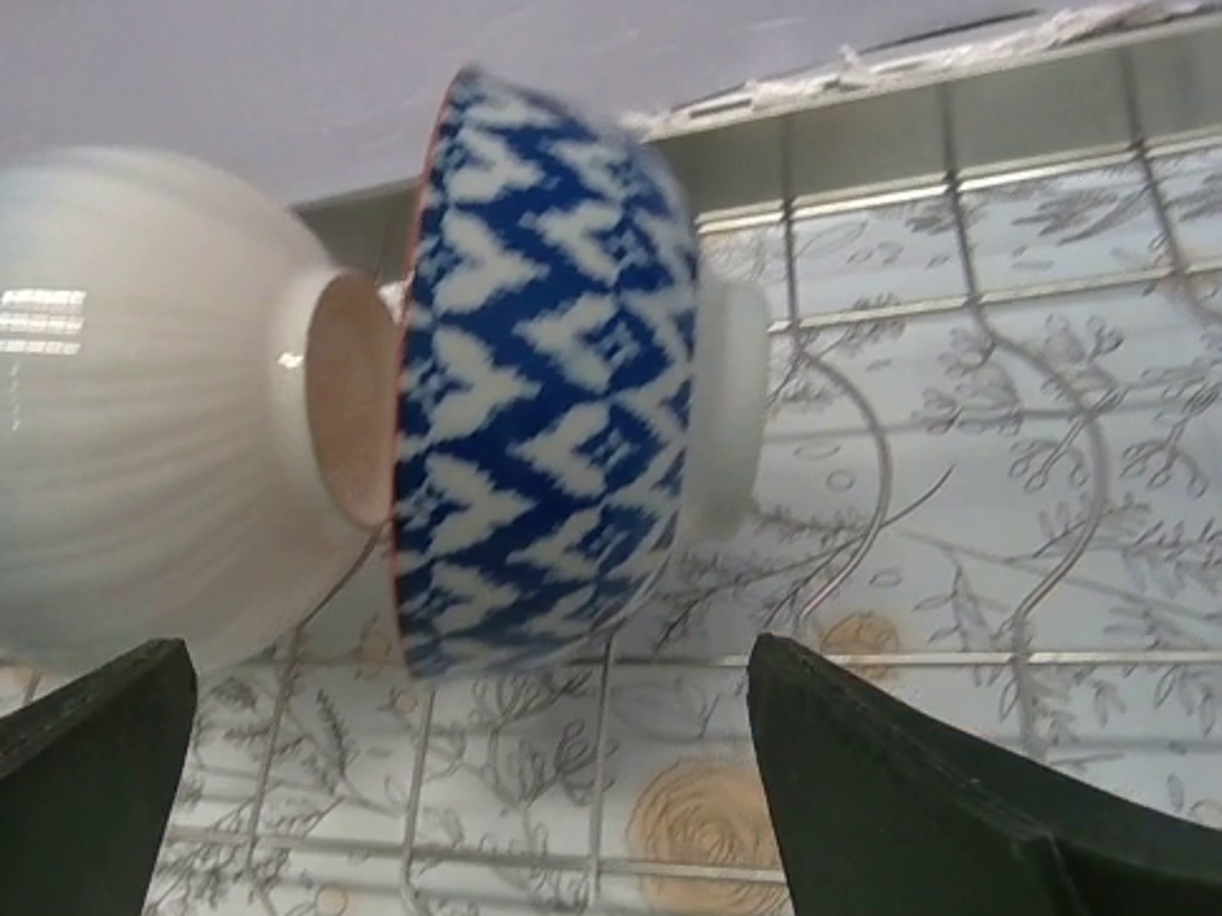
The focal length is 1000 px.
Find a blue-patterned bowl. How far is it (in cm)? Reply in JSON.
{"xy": [557, 416], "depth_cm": 14.4}
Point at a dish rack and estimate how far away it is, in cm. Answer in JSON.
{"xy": [484, 904], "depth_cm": 23.6}
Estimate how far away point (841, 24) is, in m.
0.34
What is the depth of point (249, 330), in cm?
18.0
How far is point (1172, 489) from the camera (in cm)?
22.6
